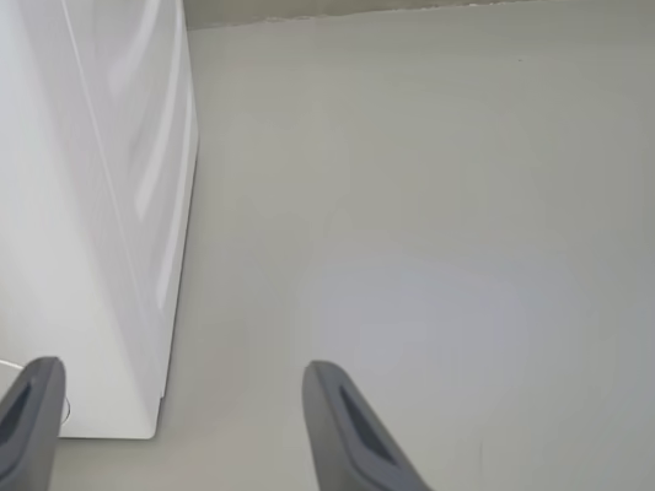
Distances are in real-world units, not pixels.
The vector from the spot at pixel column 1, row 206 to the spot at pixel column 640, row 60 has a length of 31.4 in.
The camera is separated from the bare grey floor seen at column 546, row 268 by 23.1 in.
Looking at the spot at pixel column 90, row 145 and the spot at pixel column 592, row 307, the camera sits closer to the spot at pixel column 90, row 145.
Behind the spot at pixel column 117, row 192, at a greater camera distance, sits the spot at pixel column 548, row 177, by 14.4 in.
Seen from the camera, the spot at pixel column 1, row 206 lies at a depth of 9.9 in.
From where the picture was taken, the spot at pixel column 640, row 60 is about 32.8 in away.
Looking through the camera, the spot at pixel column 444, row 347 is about 20.3 in away.
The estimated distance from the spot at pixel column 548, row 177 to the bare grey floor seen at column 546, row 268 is 5.0 in.
